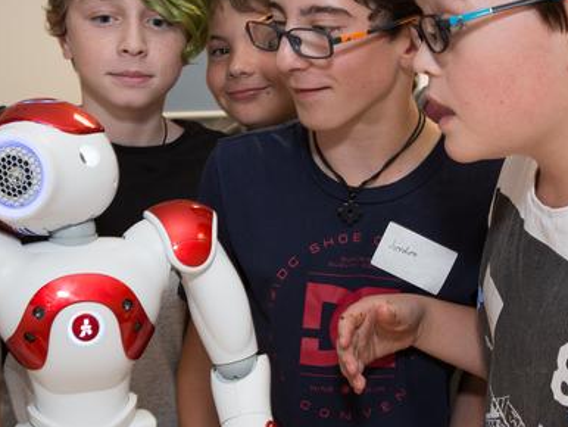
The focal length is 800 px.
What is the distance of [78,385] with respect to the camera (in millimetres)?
836

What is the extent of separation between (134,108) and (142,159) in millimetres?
81

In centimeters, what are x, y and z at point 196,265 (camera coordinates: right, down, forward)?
(-10, 6, 88)

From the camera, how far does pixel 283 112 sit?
1.49 m

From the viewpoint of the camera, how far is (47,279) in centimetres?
81

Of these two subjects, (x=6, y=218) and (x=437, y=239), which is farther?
(x=437, y=239)

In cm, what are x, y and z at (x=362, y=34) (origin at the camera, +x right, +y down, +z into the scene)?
(10, -23, 104)

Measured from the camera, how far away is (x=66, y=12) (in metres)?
1.23

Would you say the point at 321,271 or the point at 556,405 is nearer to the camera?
the point at 556,405

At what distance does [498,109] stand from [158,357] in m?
0.67

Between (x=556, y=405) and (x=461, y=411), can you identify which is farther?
(x=461, y=411)

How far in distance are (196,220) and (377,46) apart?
0.36 metres

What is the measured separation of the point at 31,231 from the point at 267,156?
1.33ft

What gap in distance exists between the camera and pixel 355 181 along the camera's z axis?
3.62ft

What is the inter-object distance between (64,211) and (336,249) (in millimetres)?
393

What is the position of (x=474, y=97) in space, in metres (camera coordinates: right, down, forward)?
(0.19, -0.12, 0.82)

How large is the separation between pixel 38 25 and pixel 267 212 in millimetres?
2329

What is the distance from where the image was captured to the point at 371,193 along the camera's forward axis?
3.52ft

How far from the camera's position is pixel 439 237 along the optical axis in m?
1.06

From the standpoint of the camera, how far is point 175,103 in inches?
149

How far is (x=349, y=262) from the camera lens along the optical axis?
106 centimetres
